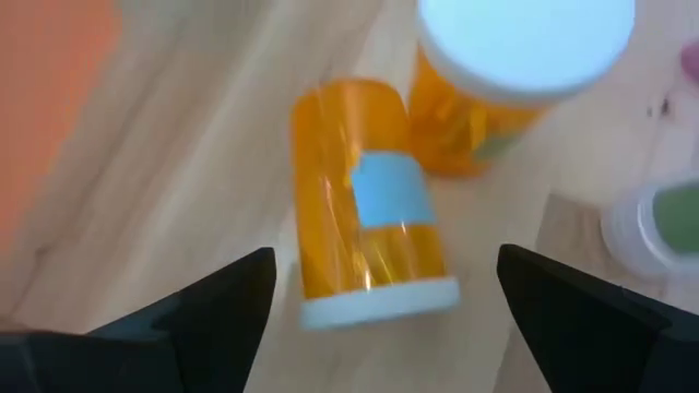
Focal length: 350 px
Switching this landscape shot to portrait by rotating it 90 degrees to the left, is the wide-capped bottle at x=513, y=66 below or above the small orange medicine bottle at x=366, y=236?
above

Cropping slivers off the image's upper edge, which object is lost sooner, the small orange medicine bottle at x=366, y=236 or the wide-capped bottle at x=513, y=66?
the wide-capped bottle

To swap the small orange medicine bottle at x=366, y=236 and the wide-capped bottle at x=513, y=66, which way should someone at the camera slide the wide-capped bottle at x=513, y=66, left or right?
left

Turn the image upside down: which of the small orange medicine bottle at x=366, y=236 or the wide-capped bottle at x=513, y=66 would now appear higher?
the small orange medicine bottle

